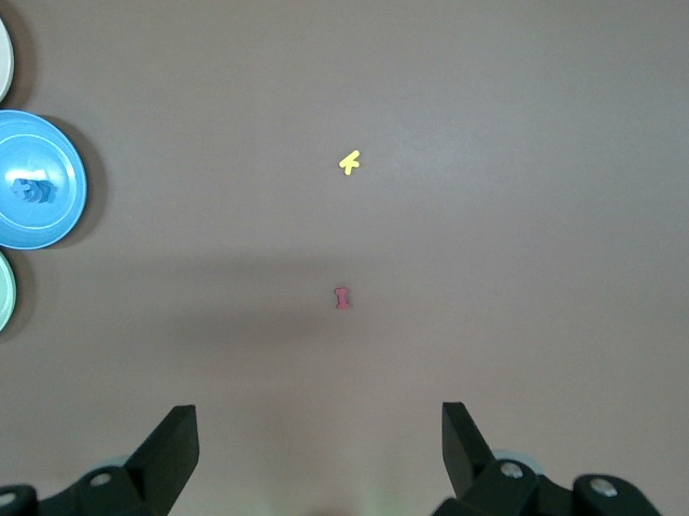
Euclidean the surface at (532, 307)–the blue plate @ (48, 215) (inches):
29
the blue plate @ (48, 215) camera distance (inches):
25
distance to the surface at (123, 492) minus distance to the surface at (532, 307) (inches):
-21
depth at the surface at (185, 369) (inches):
26
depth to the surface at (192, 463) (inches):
6
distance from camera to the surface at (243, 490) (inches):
27
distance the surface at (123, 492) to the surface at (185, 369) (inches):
24
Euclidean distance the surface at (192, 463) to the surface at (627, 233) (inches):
26
